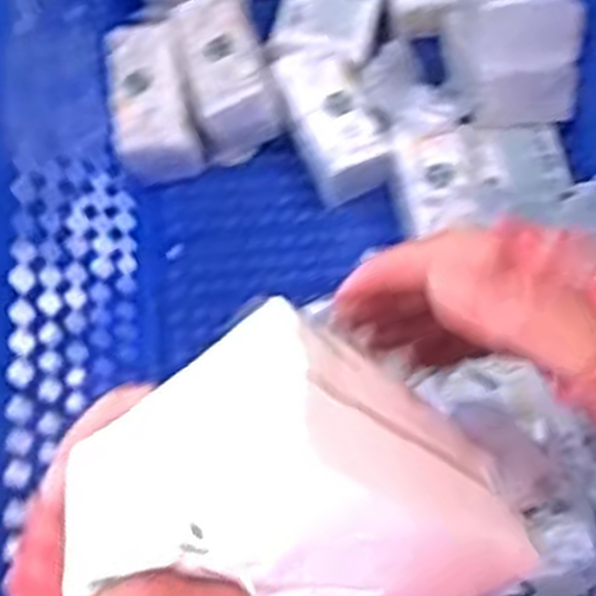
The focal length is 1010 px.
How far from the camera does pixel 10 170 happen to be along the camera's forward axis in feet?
2.131

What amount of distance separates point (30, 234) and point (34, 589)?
1.322 ft

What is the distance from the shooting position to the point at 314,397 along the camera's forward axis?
274 mm

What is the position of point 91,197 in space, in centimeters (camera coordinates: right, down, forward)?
(-16.9, -8.4, 83.6)

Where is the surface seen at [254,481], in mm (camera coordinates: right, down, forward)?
(-11, 46, 268)

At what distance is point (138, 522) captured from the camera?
28.8 cm

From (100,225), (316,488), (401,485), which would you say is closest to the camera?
(316,488)

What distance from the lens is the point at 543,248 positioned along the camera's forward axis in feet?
0.983

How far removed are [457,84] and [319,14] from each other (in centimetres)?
15.5

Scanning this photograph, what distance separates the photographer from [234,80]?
2.840 feet

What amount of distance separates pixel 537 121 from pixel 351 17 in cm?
20.2

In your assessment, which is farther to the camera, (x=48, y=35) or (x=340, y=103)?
(x=340, y=103)

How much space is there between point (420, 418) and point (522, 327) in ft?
0.198

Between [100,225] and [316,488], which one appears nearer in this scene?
[316,488]

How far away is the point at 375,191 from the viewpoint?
929 mm

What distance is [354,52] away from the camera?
925 mm

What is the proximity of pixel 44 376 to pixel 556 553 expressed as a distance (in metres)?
0.366

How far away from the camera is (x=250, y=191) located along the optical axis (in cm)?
96.0

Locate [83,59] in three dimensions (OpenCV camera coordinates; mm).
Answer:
(-184, -204, 858)

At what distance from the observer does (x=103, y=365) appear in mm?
825

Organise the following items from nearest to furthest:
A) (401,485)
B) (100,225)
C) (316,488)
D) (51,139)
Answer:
(316,488) → (401,485) → (51,139) → (100,225)

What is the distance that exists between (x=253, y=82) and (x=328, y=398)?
62.4 cm

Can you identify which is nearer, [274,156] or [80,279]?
[80,279]
